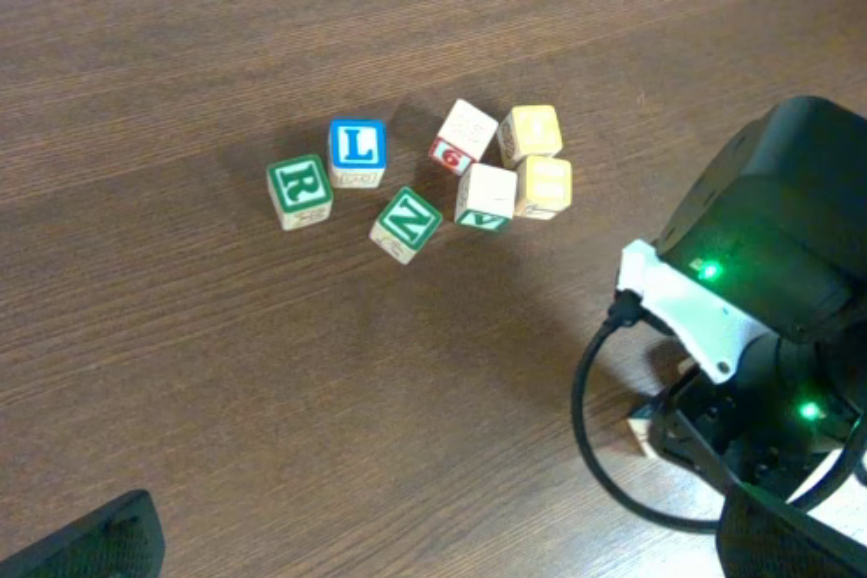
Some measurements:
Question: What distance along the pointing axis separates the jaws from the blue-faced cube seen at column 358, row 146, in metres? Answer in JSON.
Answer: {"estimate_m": 0.272}

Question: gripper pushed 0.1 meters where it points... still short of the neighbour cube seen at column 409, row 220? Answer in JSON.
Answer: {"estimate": true}

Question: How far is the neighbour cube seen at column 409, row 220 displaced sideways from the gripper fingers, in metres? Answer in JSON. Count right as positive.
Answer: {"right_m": -0.020}

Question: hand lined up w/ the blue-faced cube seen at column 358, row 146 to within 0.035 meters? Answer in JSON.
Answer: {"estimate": false}

